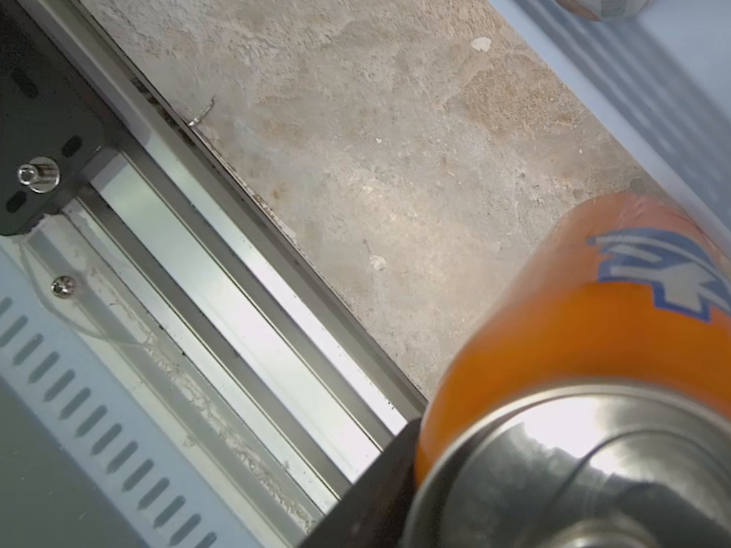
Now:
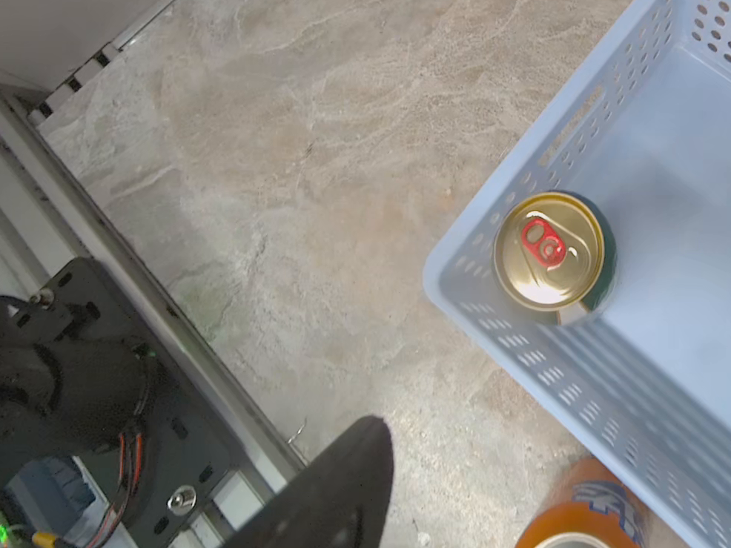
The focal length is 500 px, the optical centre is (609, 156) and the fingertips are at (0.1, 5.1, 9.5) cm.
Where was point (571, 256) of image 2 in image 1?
out of view
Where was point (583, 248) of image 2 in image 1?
out of view
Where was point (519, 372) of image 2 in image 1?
[527, 27]
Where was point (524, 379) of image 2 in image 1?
[535, 38]
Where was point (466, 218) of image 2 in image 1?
out of view
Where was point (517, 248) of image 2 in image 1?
out of view
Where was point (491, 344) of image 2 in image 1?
out of view
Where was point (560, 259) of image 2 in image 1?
out of view
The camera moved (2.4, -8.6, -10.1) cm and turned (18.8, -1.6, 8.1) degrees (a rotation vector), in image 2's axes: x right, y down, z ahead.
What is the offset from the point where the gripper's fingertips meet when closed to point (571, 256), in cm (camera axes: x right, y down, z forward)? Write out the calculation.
Match in image 1: out of view, so can't triangulate
Estimated depth ≈ 24.7 cm
Right of the camera ≈ -1.9 cm
Down from the camera ≈ 4.6 cm
Offset = (right, down, depth) − fingertips = (-1.9, 4.6, 24.7) − (0.1, 5.1, 9.5) = (-2.0, -0.5, 15.2) cm
Would closing now pinch that exact spot? no
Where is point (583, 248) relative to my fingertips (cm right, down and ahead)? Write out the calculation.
Match in image 1: out of view, so can't triangulate
Estimated depth ≈ 24.8 cm
Right of the camera ≈ -1.3 cm
Down from the camera ≈ 4.2 cm
Offset = (right, down, depth) − fingertips = (-1.3, 4.2, 24.8) − (0.1, 5.1, 9.5) = (-1.4, -0.9, 15.3) cm
Would closing now pinch that exact spot? no
